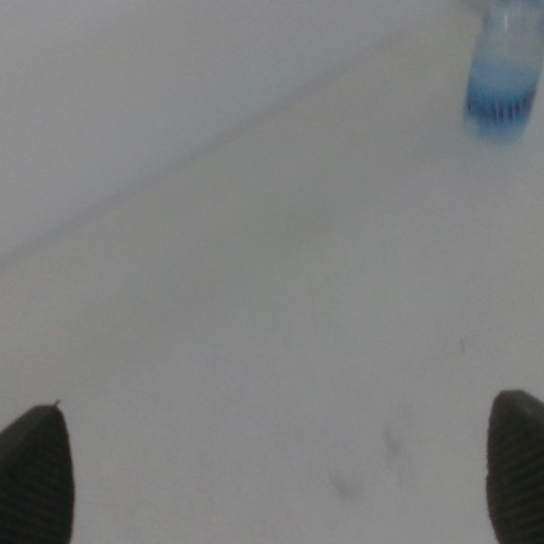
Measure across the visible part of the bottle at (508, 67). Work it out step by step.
Physical size ≈ 6.6 cm
Endpoints: (471, 62), (540, 73)
Size in pixels = √((540 − 471)² + (73 − 62)²) = 70 px
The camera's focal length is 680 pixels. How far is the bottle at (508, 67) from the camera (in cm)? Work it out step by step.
Distance from the camera = focal length × physical size ÷ size in pixels = 680 × 6.6 ÷ 70 = 64.1 cm
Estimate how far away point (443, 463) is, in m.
0.495
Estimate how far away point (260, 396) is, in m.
0.550
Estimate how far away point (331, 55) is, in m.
0.782
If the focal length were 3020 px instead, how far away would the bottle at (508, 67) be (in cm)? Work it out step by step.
Distance from the camera = focal length × physical size ÷ size in pixels = 3020 × 6.6 ÷ 70 = 284.7 cm
